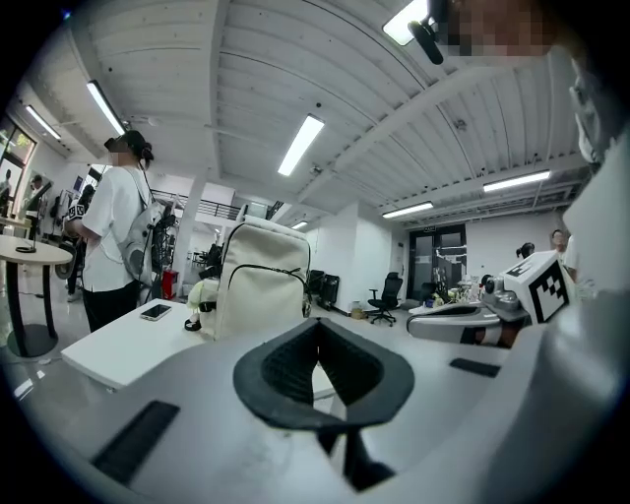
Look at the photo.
<question>The backpack located at (x=261, y=290) or the point at (x=412, y=201), farther from camera?</question>
<answer>point at (x=412, y=201)</answer>
<question>The point at (x=277, y=238) or the point at (x=258, y=301), farther from camera?</question>
<answer>point at (x=277, y=238)</answer>
<question>The point at (x=351, y=233) or the point at (x=189, y=340), farther from camera?</question>
<answer>point at (x=351, y=233)</answer>
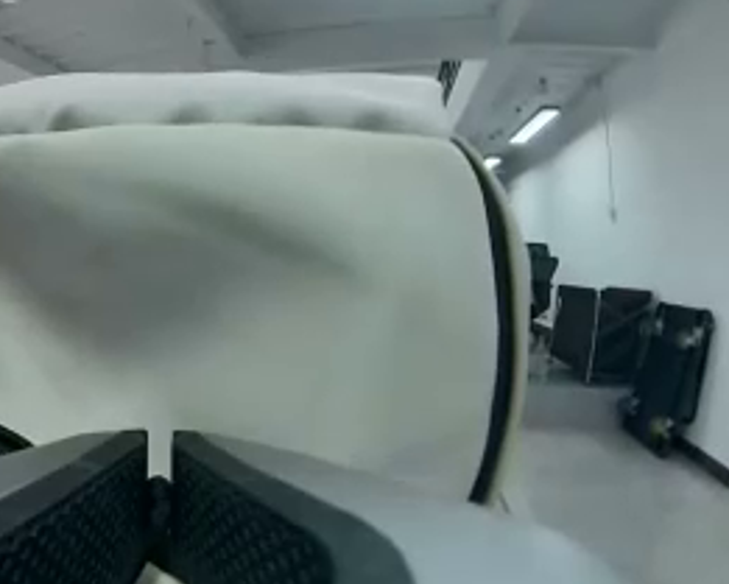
<question>The point at (x=322, y=43) or the point at (x=43, y=434), farther from camera?</question>
<answer>point at (x=322, y=43)</answer>
<question>The point at (x=90, y=4) or the point at (x=384, y=250), farther from camera?</question>
<answer>point at (x=90, y=4)</answer>
<question>The point at (x=74, y=163) or the point at (x=540, y=255), farther from camera?</question>
<answer>point at (x=540, y=255)</answer>
